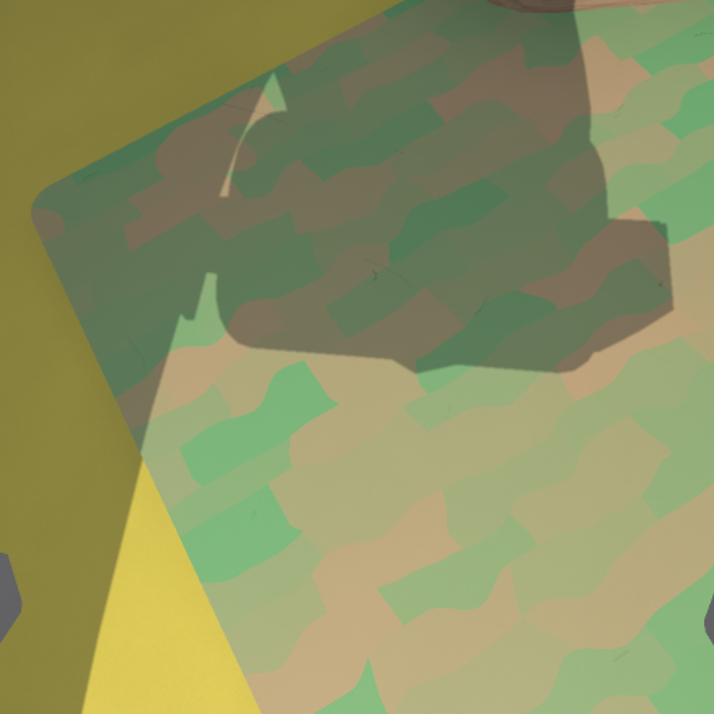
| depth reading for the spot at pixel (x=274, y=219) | 18 centimeters |
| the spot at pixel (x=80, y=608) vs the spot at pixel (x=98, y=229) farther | the spot at pixel (x=98, y=229) |
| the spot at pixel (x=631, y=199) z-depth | 17 centimeters |
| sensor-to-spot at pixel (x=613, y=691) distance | 13 centimeters |
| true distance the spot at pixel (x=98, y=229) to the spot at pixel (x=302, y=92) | 8 centimeters |
